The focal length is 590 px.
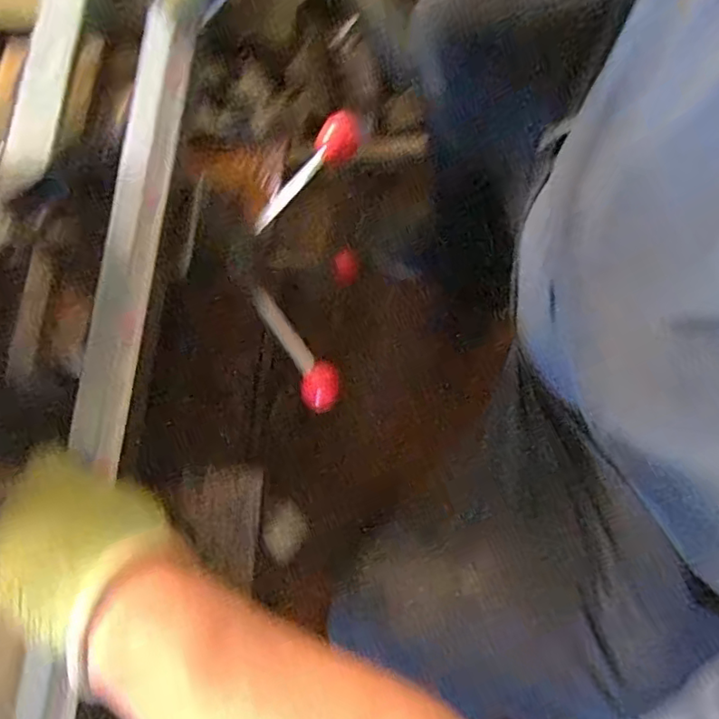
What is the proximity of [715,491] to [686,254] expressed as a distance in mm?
117

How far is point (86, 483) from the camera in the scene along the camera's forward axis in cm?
39.1

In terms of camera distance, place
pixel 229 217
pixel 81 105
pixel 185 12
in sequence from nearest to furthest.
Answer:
pixel 185 12 → pixel 81 105 → pixel 229 217

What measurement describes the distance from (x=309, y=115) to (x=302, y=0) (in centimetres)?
16.7

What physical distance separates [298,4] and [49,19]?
1.606 feet

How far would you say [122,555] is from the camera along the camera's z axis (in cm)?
32.3

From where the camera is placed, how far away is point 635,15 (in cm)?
34.4

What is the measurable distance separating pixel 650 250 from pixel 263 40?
76.5 cm

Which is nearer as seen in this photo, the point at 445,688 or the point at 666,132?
the point at 666,132

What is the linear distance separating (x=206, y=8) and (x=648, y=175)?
35.4 cm

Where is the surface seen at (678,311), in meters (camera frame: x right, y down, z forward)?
(0.159, -0.024, 0.296)

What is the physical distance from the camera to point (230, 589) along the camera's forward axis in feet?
1.07

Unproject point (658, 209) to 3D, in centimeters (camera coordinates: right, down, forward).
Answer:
(16.3, -8.1, 32.3)

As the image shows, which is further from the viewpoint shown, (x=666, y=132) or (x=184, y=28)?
(x=184, y=28)

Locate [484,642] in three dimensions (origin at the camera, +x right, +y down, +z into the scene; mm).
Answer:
(89, 201, 422)

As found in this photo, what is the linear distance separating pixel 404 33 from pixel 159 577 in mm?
1004

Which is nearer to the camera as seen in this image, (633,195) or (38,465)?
(633,195)

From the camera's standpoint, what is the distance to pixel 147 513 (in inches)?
14.50

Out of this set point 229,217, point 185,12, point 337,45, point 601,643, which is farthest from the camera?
point 337,45

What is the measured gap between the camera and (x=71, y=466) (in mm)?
411

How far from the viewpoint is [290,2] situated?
35.05 inches

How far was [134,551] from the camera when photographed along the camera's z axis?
1.072ft

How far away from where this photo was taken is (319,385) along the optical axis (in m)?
0.52
